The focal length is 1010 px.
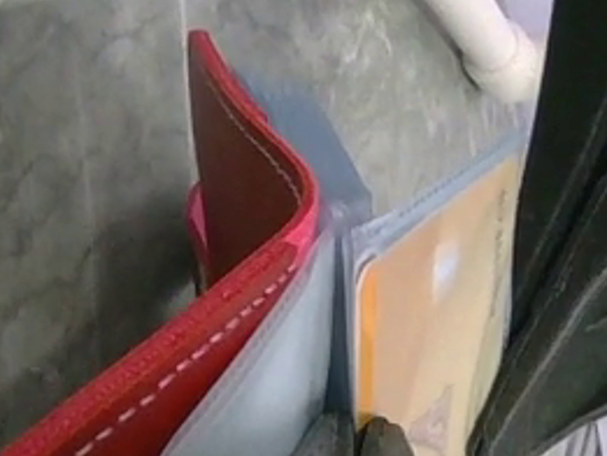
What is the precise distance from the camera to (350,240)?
0.128m

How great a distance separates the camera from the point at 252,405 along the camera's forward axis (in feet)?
0.369

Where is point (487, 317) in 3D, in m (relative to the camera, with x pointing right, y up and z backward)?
(0.034, -0.016, -0.180)

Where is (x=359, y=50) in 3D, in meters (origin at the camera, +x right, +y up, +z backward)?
(0.021, 0.063, -0.368)

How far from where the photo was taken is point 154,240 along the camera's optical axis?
0.225m

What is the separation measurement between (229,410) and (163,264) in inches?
4.81

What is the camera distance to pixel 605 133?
7.71 inches

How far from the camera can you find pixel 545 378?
0.621 ft

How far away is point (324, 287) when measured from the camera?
4.90 inches

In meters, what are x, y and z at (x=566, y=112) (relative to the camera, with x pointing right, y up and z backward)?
(0.053, 0.023, -0.199)

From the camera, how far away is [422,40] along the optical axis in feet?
1.446

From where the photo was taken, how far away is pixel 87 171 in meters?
0.207

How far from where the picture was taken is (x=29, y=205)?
7.47 inches
